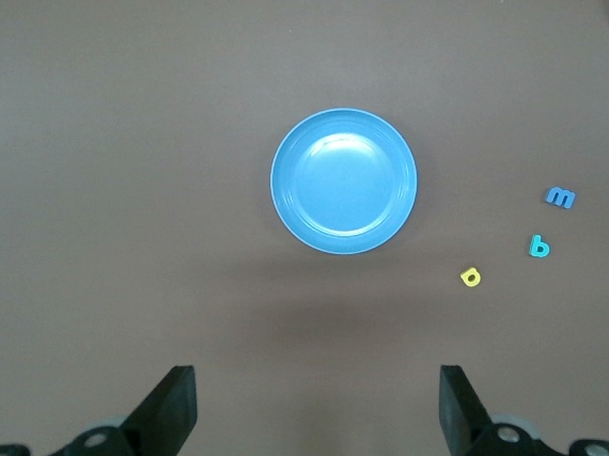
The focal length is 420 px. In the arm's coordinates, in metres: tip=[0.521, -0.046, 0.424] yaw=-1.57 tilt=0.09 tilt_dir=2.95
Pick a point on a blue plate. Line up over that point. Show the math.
Blue plate: at (343, 173)
Going straight down, the gripper lands at: (342, 210)
Offset right in the image ≈ 0.002 m
Offset up in the image ≈ 0.052 m
Image right, in the arm's axes = (cos(yaw), sin(yaw)) = (cos(-1.57), sin(-1.57)) = (0.001, -1.000)
Image up, in the arm's axes = (-sin(yaw), cos(yaw)) = (1.000, 0.001)
Move = offset right × image right + offset up × image up = 0.002 × (0.001, -1.000) + 0.052 × (1.000, 0.001) = (0.052, -0.002) m
New position = tip + move = (0.521, -0.046) + (0.052, -0.002) = (0.573, -0.048) m
Length of the move = √(0.052² + (-0.002)²) = 0.052 m
Lined up before moving (within 0.02 m)? 0.052 ≥ 0.02, so no
